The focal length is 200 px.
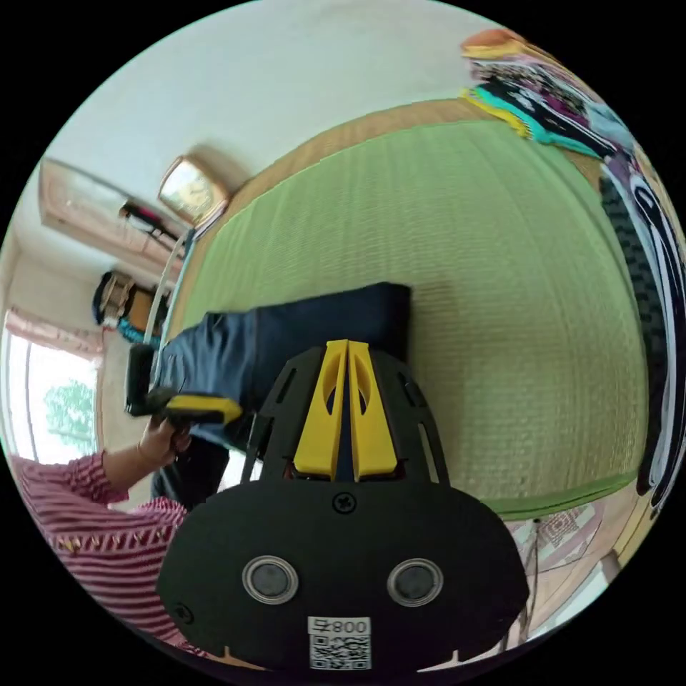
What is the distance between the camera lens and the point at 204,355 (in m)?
0.521

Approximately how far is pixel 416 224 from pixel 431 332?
22.5 cm

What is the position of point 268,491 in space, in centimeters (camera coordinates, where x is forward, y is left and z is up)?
(4.7, 2.3, -4.1)

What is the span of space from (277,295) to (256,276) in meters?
0.145

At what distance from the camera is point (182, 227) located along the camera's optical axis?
1.098 m

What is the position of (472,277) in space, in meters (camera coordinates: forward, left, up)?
(0.263, -0.195, 0.111)

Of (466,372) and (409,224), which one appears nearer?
(466,372)

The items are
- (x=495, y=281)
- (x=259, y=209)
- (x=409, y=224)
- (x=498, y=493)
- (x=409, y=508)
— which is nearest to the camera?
(x=409, y=508)

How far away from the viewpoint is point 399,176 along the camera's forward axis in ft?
1.246

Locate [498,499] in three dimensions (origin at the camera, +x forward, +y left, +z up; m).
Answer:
(0.177, -0.204, -0.200)

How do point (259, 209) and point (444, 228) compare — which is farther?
point (259, 209)

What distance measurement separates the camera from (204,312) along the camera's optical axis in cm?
67.8

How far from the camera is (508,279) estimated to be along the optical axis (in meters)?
0.235

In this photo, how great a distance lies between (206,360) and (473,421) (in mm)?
651

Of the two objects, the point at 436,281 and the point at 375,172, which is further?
the point at 375,172

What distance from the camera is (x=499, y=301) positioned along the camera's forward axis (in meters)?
0.236

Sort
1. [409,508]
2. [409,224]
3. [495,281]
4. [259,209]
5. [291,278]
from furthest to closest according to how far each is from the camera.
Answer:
[259,209]
[291,278]
[409,224]
[495,281]
[409,508]

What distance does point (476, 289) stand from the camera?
257 millimetres

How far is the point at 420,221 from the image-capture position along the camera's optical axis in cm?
32.9

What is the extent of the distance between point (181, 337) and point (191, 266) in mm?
708

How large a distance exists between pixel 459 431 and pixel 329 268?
0.386 meters

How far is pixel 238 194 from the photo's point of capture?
89.3 cm

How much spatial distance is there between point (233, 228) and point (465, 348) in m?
1.039
